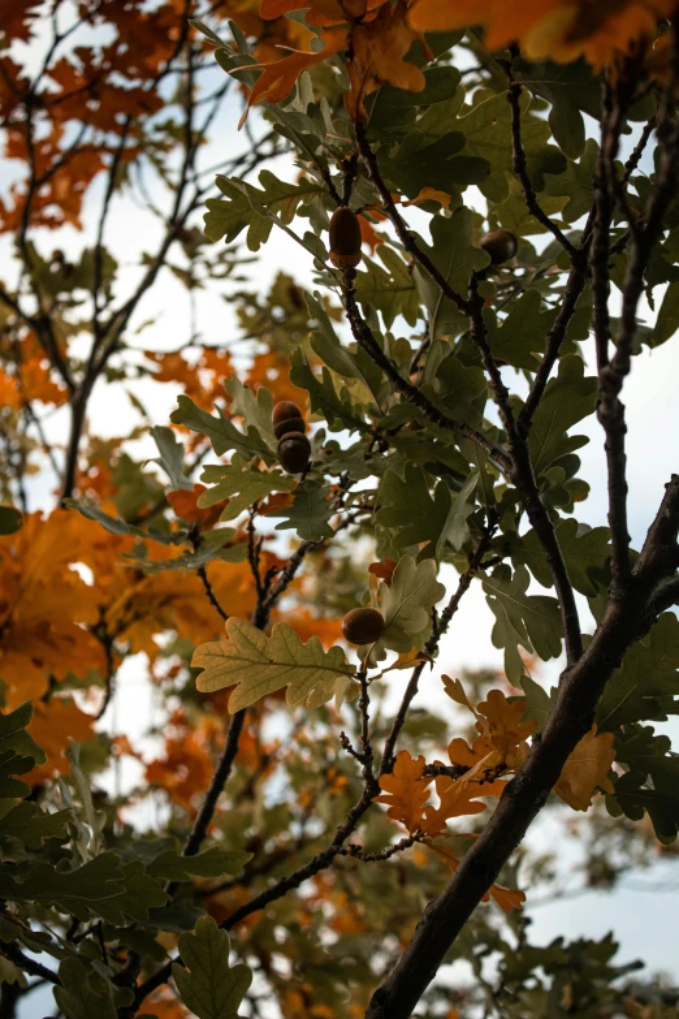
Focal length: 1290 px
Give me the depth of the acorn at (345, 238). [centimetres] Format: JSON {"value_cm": 62.1}
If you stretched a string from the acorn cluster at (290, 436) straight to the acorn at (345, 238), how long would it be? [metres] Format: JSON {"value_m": 0.135}
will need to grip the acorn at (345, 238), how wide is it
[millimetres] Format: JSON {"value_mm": 15}
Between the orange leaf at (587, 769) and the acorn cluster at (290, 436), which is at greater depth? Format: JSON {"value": "acorn cluster"}
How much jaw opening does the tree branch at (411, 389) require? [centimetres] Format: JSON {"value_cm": 0.5}
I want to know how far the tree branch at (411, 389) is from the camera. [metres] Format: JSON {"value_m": 0.633}
